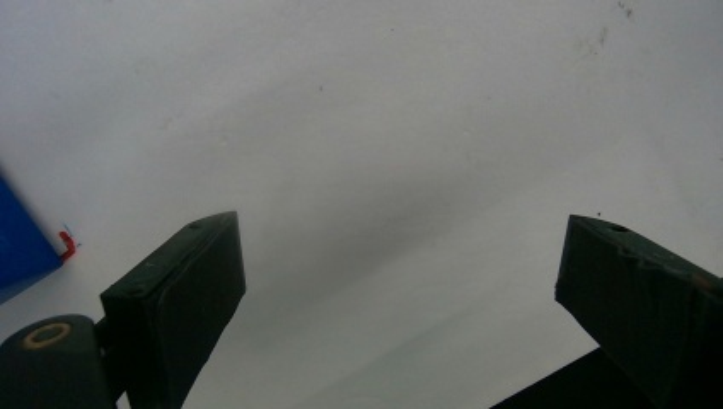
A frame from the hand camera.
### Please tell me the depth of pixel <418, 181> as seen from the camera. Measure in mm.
145 mm.

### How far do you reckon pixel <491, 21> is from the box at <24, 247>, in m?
0.188 m.

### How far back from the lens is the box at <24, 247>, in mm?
129 mm.

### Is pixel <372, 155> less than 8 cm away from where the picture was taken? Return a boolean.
False

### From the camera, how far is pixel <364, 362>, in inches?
6.1 in.

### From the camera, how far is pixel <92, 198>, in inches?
5.3 in.

